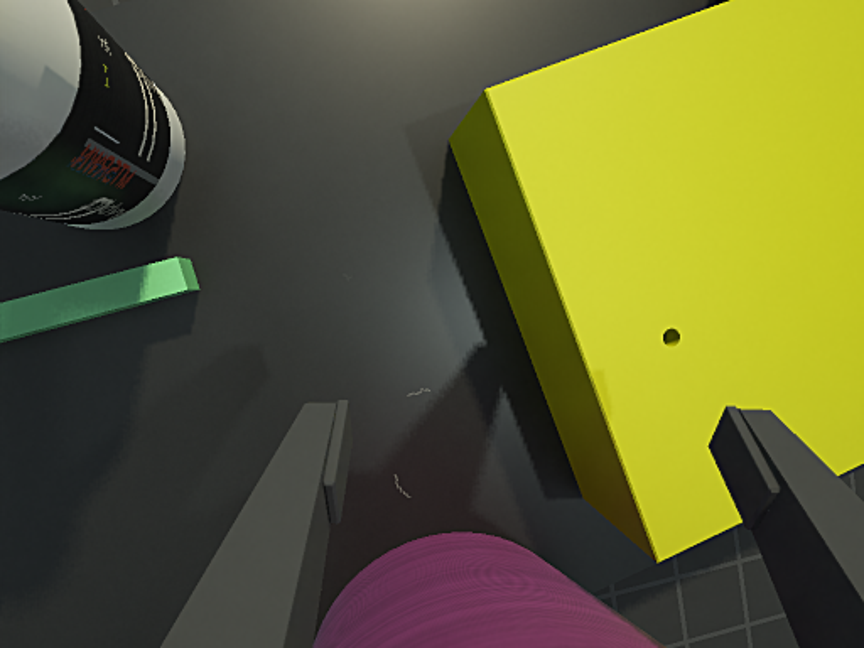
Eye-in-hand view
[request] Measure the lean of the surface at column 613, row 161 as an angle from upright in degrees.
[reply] 90
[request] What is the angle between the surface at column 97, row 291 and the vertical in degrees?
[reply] 90
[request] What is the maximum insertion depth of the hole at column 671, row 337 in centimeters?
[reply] 0.6
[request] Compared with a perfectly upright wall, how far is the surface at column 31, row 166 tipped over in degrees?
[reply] 1
